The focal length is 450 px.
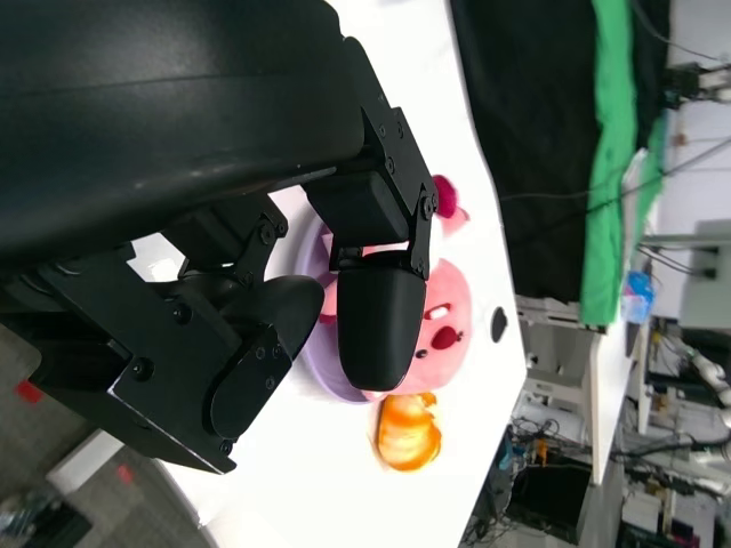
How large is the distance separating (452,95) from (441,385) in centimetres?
35.9

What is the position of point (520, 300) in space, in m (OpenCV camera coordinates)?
(0.360, 0.065, 1.097)

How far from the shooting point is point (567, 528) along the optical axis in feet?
7.851

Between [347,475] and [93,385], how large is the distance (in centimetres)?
39.9

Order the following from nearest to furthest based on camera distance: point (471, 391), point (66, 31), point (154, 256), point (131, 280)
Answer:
point (66, 31) < point (131, 280) < point (154, 256) < point (471, 391)

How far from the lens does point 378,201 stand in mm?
125

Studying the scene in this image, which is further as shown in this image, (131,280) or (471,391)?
(471,391)

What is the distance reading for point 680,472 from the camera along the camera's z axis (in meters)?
2.378

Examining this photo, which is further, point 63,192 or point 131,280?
point 131,280

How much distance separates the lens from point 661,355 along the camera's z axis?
2764 millimetres

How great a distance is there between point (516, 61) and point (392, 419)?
679mm

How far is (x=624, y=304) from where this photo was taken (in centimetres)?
129.7

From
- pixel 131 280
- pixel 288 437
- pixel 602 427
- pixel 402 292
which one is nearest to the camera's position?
pixel 131 280

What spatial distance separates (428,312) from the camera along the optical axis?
34.6 centimetres

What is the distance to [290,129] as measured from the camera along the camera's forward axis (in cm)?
7.4

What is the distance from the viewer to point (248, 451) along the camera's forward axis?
0.330 meters

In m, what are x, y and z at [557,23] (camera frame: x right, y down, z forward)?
(0.312, -0.421, 0.752)

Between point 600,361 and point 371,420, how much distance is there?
0.905m

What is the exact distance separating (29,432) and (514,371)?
2.978 feet

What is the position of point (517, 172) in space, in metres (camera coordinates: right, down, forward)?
(0.293, -0.203, 0.906)

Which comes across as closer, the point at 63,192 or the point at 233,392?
the point at 63,192

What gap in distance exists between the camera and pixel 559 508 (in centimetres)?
247.0

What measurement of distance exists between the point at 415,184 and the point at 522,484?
9.575 ft
